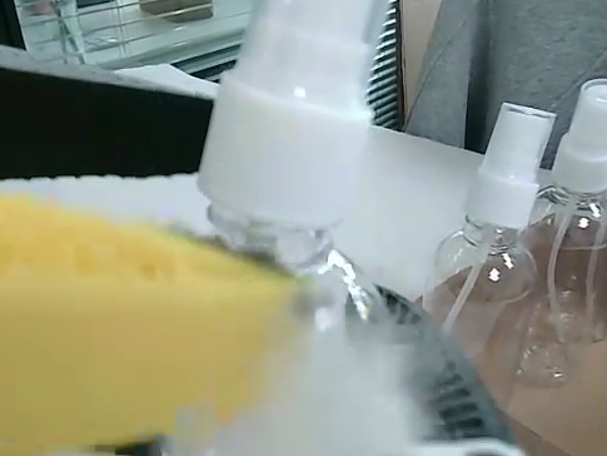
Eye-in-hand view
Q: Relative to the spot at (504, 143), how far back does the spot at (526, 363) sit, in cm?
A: 9.3 cm
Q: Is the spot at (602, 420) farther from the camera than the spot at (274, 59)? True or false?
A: True
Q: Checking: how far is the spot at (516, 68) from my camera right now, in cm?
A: 46.2 cm
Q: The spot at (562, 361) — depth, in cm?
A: 29.3 cm
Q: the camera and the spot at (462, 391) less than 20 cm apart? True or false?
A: True
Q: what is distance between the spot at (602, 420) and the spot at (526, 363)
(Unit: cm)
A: 4.1 cm
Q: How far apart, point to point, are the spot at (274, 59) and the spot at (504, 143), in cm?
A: 12.3 cm
